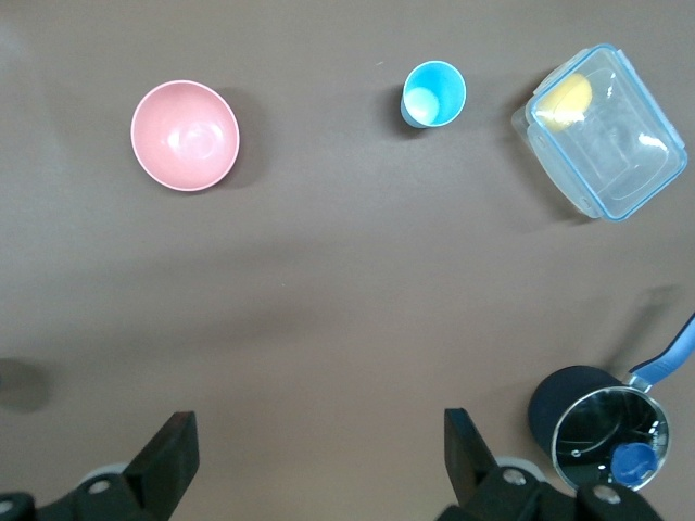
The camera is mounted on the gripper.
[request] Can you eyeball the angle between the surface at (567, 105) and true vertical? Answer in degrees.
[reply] 78 degrees.
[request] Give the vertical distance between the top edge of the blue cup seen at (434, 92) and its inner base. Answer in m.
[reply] 0.066 m.
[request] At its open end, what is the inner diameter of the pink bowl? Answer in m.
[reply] 0.123 m.
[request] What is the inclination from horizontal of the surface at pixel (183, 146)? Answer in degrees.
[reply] 9 degrees.
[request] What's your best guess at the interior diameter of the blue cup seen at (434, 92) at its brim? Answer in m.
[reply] 0.068 m.
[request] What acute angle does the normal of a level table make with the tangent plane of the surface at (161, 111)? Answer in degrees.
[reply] 48 degrees.
